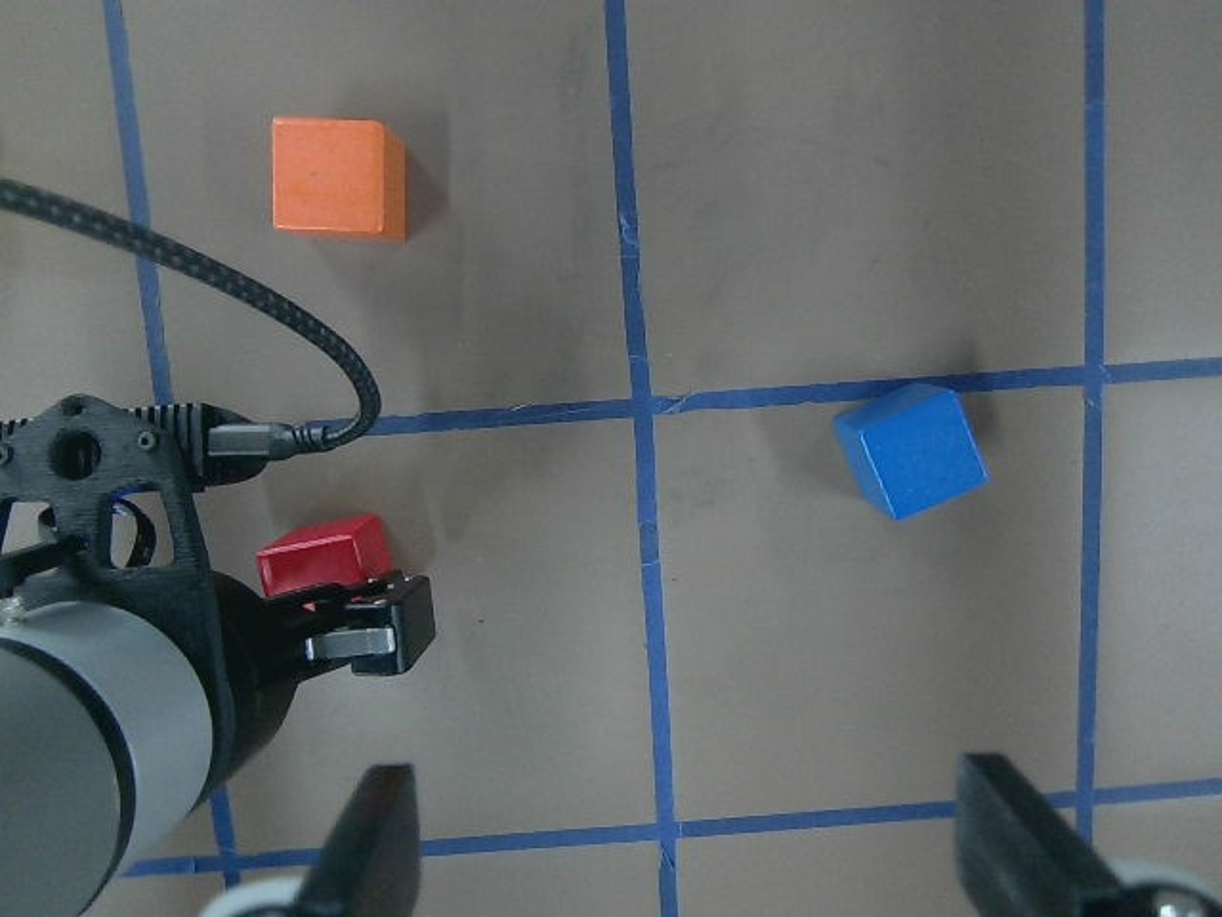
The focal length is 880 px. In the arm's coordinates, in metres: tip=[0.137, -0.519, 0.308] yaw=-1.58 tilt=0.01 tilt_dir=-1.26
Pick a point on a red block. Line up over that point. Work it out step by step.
Red block: at (346, 553)
Going straight down, the gripper lands at: (633, 515)
Offset right in the picture ≈ -0.138 m
Offset up in the picture ≈ -0.008 m
Picture right, in the arm's axes = (cos(yaw), sin(yaw)) = (cos(-1.58), sin(-1.58)) = (-0.009, -1.000)
Picture up, in the arm's axes = (-sin(yaw), cos(yaw)) = (1.000, -0.009)
Move = offset right · picture right + offset up · picture up = -0.138 · (-0.009, -1.000) + (-0.008) · (1.000, -0.009) = (-0.007, 0.138) m
Goal = tip + move = (0.137, -0.519) + (-0.007, 0.138) = (0.130, -0.381) m
Distance to move = √((-0.007)² + 0.138²) = 0.138 m
Lined up before the move (within 0.02 m)? 0.138 ≥ 0.02, so no
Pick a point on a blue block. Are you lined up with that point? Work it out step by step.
Blue block: at (909, 447)
Going straight down, the gripper lands at: (633, 515)
Offset right in the picture ≈ 0.130 m
Offset up in the picture ≈ 0.038 m
Picture right, in the arm's axes = (cos(yaw), sin(yaw)) = (cos(-1.58), sin(-1.58)) = (-0.009, -1.000)
Picture up, in the arm's axes = (-sin(yaw), cos(yaw)) = (1.000, -0.009)
Move = offset right · picture right + offset up · picture up = 0.130 · (-0.009, -1.000) + 0.038 · (1.000, -0.009) = (0.037, -0.130) m
Goal = tip + move = (0.137, -0.519) + (0.037, -0.130) = (0.174, -0.649) m
Distance to move = √(0.037² + (-0.130)²) = 0.135 m
Lined up (within 0.02 m)? 0.135 ≥ 0.02, so no
